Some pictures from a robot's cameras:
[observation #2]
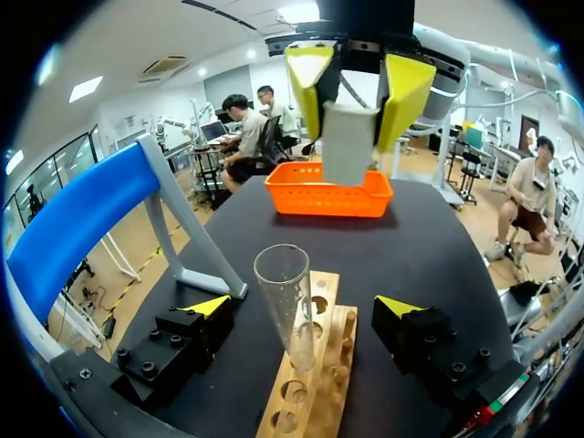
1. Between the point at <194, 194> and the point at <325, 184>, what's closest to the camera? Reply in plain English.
The point at <325, 184>, by the look of it.
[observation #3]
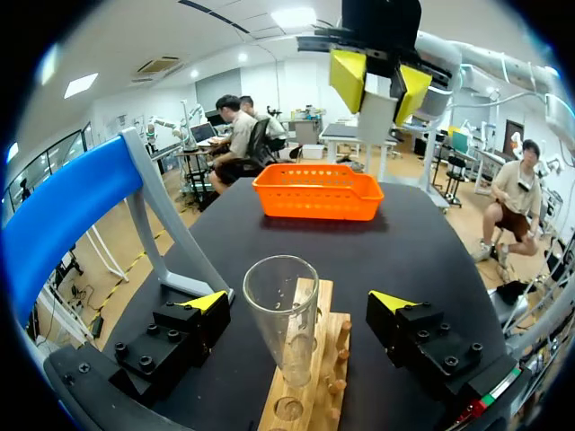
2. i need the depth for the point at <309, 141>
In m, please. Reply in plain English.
I'd say 3.45 m.
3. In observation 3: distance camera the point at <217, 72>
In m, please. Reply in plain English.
Somewhere near 3.79 m.
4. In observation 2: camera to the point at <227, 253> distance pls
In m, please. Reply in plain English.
About 0.38 m.
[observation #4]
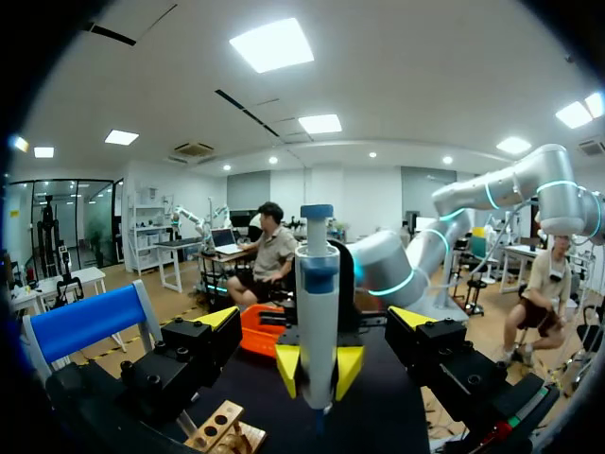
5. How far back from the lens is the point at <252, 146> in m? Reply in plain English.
Roughly 3.78 m.
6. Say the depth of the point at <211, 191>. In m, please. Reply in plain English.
It's about 5.52 m away.
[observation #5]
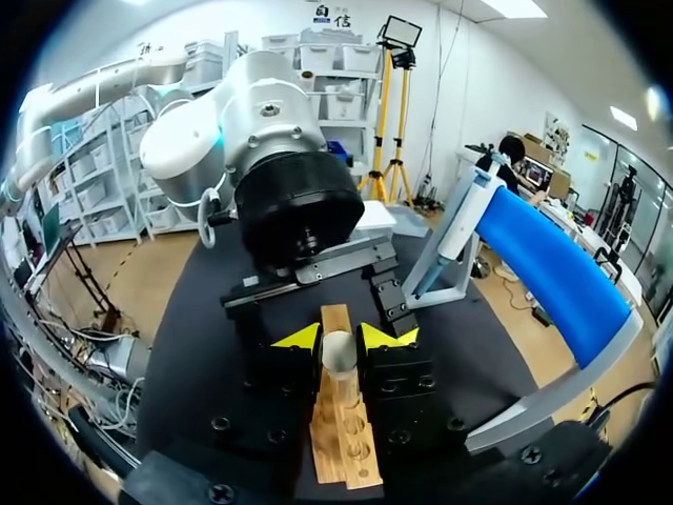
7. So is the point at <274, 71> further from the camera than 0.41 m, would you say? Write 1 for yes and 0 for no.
0
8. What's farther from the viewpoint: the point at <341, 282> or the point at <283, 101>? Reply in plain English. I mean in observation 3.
I think the point at <283, 101>.
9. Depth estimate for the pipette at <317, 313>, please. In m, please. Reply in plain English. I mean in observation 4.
0.10 m.
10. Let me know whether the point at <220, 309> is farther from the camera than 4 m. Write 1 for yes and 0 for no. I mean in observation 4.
0
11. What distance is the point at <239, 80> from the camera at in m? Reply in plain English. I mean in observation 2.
Depth: 4.12 m.
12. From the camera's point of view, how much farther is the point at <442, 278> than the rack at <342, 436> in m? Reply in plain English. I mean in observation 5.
Looks like 0.30 m.
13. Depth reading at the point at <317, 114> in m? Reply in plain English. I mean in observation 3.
About 3.42 m from the camera.
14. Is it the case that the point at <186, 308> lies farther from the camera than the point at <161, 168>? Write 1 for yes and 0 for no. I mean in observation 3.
0
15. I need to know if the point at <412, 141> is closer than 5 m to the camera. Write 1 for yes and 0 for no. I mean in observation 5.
1
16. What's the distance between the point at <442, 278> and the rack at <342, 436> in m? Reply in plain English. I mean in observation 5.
About 0.40 m apart.
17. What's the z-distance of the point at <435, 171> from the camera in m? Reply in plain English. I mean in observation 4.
I'd estimate 4.52 m.
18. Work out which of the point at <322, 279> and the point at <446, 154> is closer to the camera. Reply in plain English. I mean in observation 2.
That would be the point at <322, 279>.
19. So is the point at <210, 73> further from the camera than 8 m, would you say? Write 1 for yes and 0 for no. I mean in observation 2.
0
